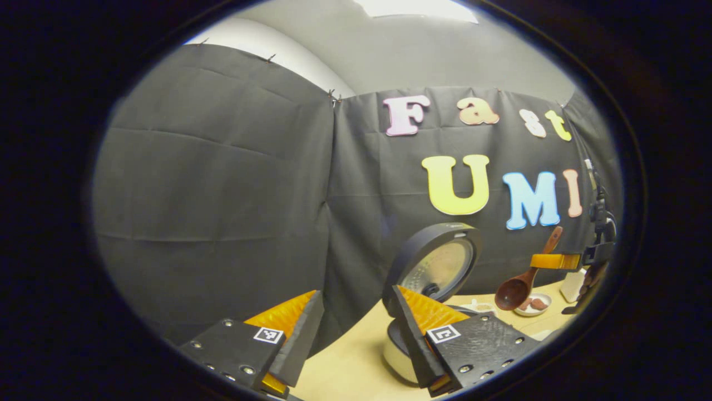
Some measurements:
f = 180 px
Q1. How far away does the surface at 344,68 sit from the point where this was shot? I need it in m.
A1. 2.028 metres

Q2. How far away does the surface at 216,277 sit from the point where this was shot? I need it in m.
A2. 0.434 metres

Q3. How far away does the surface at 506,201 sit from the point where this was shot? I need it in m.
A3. 0.627 metres

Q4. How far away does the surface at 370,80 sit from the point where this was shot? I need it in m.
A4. 2.324 metres

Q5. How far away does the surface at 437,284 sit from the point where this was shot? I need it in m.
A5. 0.331 metres

